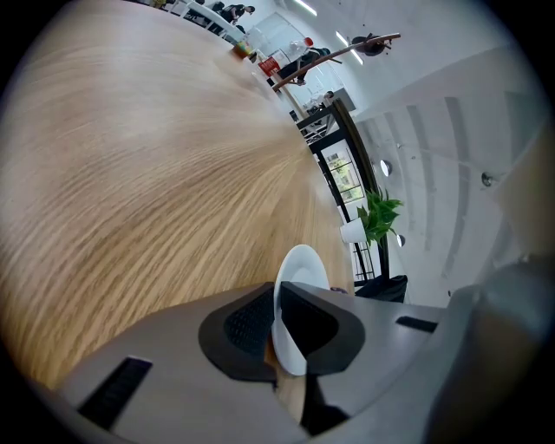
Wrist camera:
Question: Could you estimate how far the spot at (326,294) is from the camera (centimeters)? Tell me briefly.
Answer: The spot at (326,294) appears at a camera distance of 7.8 cm.

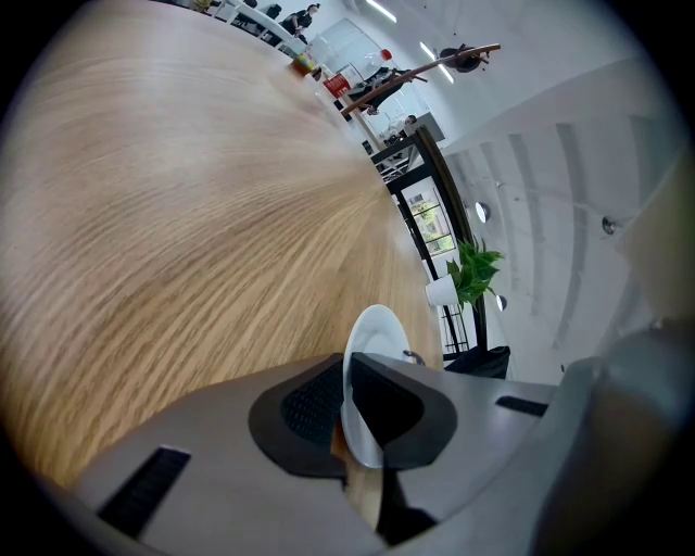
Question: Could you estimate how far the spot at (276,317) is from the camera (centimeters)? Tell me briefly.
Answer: The spot at (276,317) appears at a camera distance of 8.5 cm.

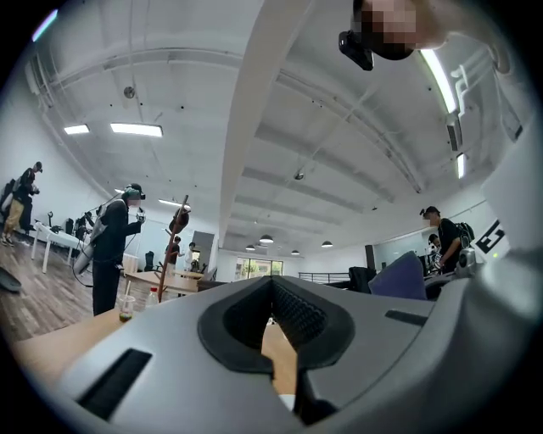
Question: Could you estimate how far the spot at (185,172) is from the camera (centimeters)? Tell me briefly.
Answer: The spot at (185,172) appears at a camera distance of 346.8 cm.

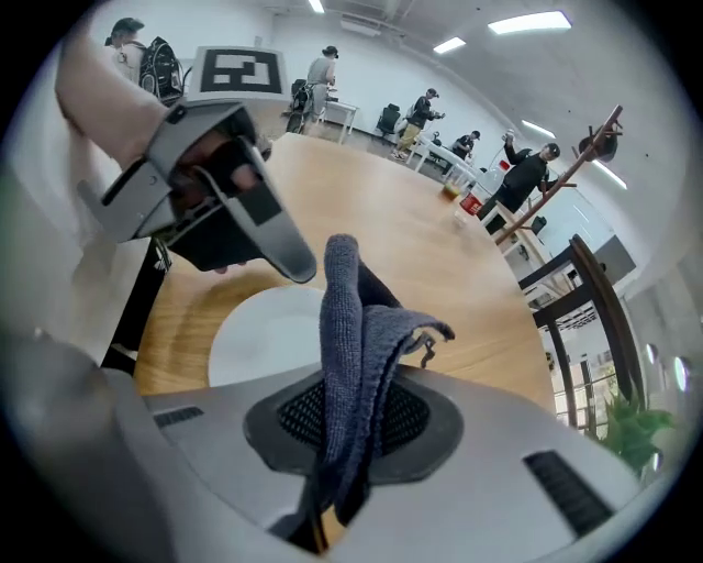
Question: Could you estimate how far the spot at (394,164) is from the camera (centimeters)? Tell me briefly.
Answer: The spot at (394,164) appears at a camera distance of 54.3 cm.

